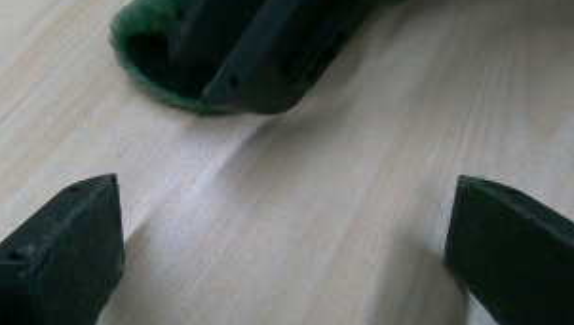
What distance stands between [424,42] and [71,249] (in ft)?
0.412

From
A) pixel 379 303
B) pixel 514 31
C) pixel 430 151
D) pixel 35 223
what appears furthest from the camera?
pixel 514 31

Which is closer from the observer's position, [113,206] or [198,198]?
[113,206]

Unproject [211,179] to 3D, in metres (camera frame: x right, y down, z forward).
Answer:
(-0.021, 0.005, 0.112)

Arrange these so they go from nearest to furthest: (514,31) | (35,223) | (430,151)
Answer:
(35,223)
(430,151)
(514,31)

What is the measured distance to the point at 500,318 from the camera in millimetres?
80

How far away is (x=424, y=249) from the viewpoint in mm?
108

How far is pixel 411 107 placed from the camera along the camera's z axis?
0.425 ft

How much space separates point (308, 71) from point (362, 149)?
0.108ft

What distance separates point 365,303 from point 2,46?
0.138m

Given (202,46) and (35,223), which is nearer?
(35,223)

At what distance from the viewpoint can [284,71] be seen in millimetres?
97

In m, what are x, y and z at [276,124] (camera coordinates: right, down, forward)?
(-0.003, -0.011, 0.123)

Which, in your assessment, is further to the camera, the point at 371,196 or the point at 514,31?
the point at 514,31

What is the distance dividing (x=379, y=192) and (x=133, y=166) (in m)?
0.068

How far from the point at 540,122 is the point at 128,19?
0.122 metres

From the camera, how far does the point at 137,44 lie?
117mm

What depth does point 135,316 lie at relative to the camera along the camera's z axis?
0.306ft

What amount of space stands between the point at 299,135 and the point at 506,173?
59mm

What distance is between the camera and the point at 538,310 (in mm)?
71

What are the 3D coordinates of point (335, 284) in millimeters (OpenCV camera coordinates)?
(12, 30, 102)

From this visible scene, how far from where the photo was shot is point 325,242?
10.7 centimetres

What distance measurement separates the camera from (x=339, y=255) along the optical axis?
0.105 m
